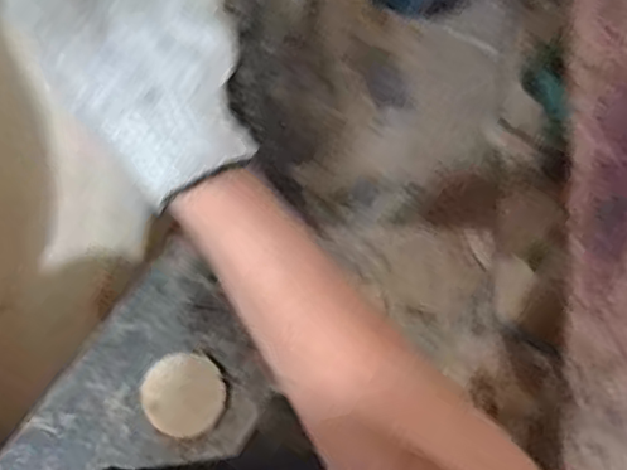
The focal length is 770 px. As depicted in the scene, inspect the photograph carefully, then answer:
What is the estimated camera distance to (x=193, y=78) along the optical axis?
0.31 m

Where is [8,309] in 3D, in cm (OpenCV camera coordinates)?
(-23.0, 5.6, 59.0)

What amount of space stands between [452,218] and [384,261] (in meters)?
0.14

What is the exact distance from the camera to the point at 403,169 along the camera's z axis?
1.36 metres

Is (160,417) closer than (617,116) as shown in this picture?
No

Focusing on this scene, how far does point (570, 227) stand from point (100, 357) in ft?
3.03

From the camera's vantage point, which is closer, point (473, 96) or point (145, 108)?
point (145, 108)

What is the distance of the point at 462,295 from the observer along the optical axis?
4.463 feet

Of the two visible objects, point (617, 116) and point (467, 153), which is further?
point (467, 153)

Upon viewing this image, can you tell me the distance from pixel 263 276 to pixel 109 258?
53.5 cm

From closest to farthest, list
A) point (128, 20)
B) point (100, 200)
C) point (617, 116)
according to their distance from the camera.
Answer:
point (128, 20)
point (617, 116)
point (100, 200)

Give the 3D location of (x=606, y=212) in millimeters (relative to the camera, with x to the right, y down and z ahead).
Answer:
(247, -19, 647)

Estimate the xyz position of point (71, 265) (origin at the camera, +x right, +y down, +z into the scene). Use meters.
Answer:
(-0.218, 0.027, 0.702)

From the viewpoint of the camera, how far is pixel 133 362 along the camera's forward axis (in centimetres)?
133.6

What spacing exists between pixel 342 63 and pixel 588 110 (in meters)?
0.76

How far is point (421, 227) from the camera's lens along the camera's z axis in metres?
1.36

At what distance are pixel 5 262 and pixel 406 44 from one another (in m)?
0.94

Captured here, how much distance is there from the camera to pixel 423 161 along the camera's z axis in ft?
4.45

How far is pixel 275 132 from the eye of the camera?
1.39 metres

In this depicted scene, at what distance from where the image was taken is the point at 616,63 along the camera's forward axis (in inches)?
26.03

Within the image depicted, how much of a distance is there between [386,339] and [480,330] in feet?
3.32

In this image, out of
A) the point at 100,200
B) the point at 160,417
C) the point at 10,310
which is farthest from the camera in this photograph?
the point at 160,417

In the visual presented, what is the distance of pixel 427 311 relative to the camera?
4.519 feet
